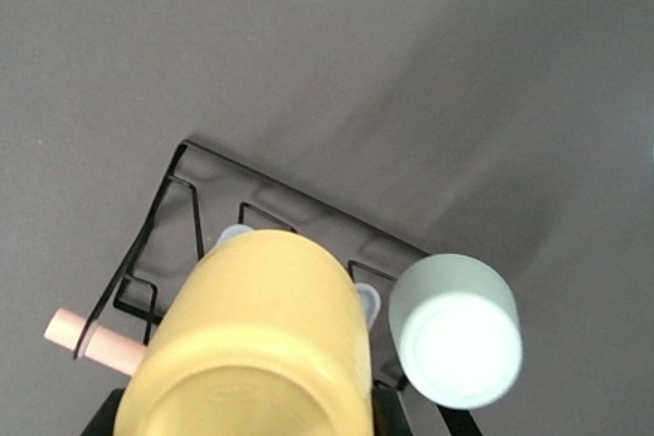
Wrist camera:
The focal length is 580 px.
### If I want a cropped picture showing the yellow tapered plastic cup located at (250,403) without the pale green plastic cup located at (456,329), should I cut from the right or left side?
Right.

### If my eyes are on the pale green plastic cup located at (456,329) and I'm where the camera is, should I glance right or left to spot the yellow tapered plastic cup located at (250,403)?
Left.

